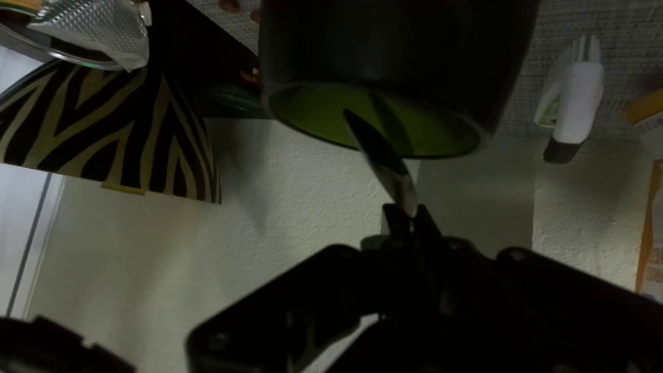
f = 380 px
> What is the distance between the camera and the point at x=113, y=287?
About 774 mm
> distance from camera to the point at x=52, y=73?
About 431 mm
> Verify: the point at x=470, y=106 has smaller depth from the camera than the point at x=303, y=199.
Yes
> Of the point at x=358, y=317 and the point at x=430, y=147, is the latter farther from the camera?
Yes
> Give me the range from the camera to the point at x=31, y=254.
About 930 mm
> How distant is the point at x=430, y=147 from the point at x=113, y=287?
About 808 mm
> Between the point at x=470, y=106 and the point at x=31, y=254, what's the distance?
About 1142 mm
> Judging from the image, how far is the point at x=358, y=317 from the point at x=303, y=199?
About 461 mm
